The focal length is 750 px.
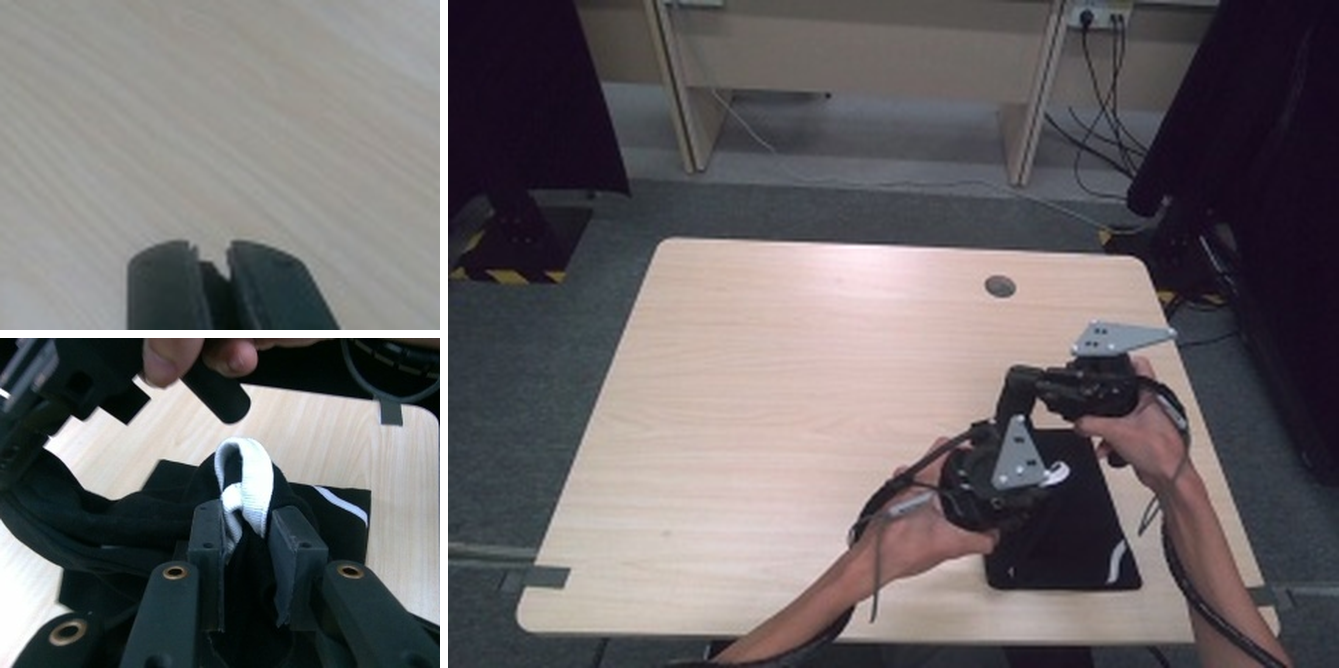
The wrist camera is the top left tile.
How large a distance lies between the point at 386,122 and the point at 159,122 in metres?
0.101

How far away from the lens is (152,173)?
318 mm

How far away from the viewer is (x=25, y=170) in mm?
319

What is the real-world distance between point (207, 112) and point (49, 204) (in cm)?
8.9

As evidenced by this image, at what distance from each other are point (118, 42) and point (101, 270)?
153 mm

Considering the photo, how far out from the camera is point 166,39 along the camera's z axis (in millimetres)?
393

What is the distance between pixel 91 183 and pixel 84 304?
2.52 inches

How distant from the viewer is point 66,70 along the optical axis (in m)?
0.372

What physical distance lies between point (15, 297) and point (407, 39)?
0.785 feet

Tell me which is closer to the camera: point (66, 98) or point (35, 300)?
point (35, 300)

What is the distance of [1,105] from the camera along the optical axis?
13.86 inches

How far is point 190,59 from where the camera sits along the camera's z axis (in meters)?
0.380

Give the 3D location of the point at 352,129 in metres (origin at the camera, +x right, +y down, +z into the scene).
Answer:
(0.057, -0.015, 0.343)

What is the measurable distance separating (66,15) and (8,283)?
0.615 feet

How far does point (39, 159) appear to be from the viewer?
1.062ft

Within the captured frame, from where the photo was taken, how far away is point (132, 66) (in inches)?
14.80

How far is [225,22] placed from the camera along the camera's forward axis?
406mm

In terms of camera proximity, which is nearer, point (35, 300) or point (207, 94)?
point (35, 300)

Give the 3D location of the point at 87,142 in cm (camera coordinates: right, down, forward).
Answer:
(-6.0, -1.0, 33.3)

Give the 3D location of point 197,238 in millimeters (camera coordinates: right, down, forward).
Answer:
(-9, 29, 291)

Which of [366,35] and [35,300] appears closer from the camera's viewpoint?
[35,300]
